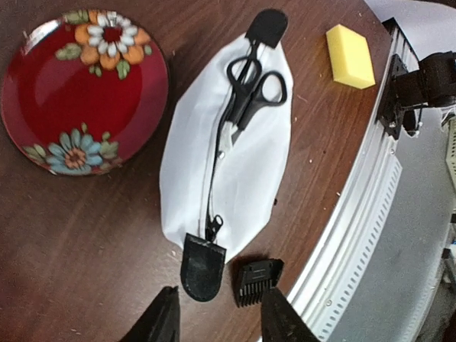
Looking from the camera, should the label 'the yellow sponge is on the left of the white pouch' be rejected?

yes

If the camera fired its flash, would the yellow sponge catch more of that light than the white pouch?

no

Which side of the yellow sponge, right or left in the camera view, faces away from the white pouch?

right

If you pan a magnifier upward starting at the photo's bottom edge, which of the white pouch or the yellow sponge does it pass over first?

the white pouch

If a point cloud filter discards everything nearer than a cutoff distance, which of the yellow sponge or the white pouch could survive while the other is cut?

the yellow sponge

